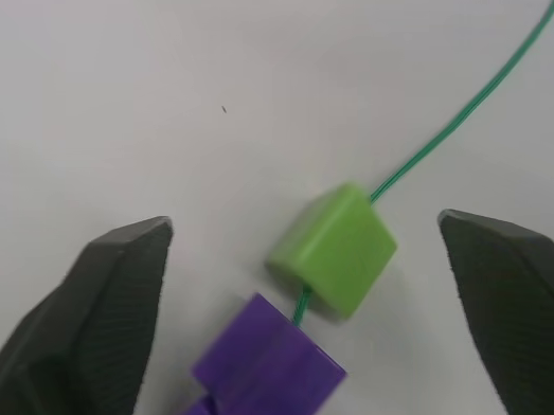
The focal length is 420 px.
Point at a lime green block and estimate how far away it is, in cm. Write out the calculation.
Pixel: (338, 246)
Opposite edges: (310, 285), (369, 198)
Apparent size = √((369 − 310)² + (285 − 198)²) = 105 px
True size ≈ 3.0 cm
Depth = focal length × true size / apparent size = 420 × 3.0 / 105 = 12.0 cm
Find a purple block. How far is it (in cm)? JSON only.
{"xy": [267, 378], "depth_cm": 10.2}
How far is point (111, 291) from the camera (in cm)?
6.7
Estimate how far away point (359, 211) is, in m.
0.120
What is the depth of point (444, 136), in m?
0.155
